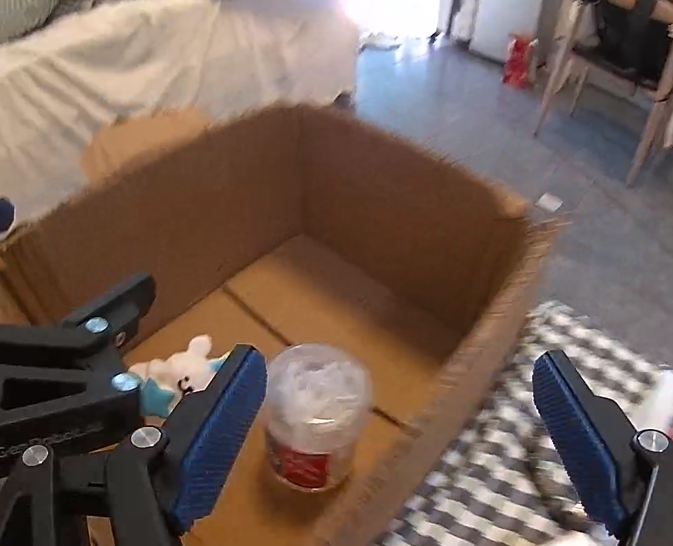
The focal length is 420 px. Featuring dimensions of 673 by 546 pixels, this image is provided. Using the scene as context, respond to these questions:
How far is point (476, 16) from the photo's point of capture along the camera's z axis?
6.628ft

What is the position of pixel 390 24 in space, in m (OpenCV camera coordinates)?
(0.308, -1.616, 2.415)

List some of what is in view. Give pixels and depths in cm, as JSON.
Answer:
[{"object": "checked cloth", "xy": [471, 473], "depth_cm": 22.0}]

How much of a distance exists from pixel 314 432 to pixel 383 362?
12.3 centimetres

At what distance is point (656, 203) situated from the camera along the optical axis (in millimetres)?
1244

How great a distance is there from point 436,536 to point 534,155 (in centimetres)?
151.7

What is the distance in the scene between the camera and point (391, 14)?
2.502 m

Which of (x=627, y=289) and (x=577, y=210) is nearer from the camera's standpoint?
(x=627, y=289)

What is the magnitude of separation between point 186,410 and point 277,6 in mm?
1302

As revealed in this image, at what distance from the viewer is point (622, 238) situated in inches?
43.68

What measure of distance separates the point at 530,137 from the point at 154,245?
1605mm

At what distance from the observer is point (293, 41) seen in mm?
1211

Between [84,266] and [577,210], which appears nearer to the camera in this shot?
[84,266]

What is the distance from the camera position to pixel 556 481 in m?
0.216

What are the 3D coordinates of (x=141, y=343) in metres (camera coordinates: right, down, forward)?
(-0.165, 0.061, 0.329)

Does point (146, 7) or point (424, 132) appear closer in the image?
point (146, 7)

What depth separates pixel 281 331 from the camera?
34.3 cm

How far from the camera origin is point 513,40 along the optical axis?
178.1 cm
